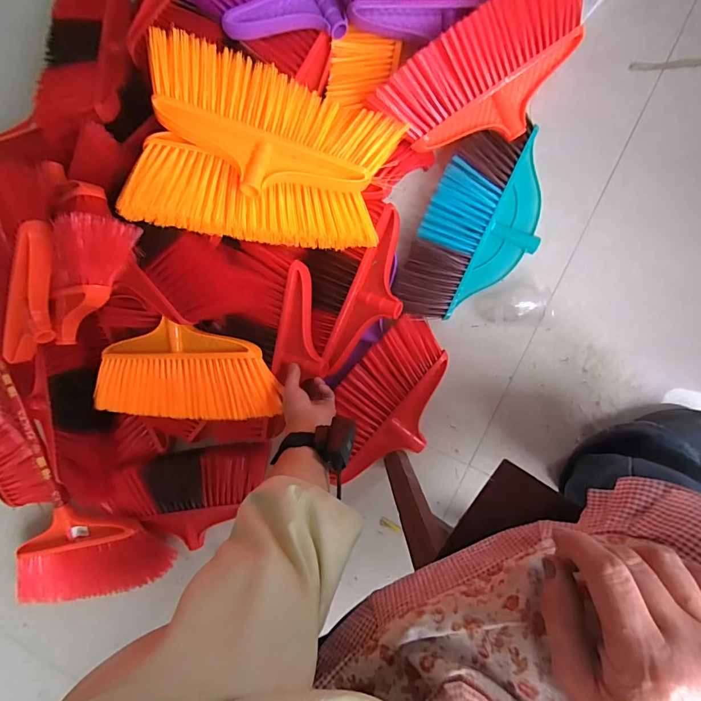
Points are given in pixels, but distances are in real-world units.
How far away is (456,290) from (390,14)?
44.1cm

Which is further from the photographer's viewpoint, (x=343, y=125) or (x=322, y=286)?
(x=322, y=286)

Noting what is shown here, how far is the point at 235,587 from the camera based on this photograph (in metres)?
0.25

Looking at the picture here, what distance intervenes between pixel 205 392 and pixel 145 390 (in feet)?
0.43

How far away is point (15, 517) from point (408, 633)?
1.05 m

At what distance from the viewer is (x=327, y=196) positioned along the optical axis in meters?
0.63

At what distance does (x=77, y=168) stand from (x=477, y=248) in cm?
64.7

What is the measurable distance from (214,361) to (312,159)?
354 millimetres

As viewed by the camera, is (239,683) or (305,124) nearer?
(239,683)

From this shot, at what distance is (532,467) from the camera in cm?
73.0

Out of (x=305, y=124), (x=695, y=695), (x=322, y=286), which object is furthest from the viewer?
(x=322, y=286)

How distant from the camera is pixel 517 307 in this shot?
2.345 ft

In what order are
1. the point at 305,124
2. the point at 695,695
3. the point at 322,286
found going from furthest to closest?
the point at 322,286
the point at 305,124
the point at 695,695

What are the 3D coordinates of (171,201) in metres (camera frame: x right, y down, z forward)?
(-0.249, -0.208, 0.567)

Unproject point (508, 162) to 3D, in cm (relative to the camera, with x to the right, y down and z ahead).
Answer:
(26.5, -31.7, 68.5)

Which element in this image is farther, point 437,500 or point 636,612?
point 437,500

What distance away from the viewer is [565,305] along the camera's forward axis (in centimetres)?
71.0

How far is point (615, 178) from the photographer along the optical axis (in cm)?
69.9

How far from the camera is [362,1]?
0.62m

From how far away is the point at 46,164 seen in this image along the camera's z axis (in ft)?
2.08

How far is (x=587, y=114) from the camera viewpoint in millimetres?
706

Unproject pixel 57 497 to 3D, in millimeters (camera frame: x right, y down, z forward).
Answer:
(-585, 295, 814)

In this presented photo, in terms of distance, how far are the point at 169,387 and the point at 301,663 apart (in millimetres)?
559
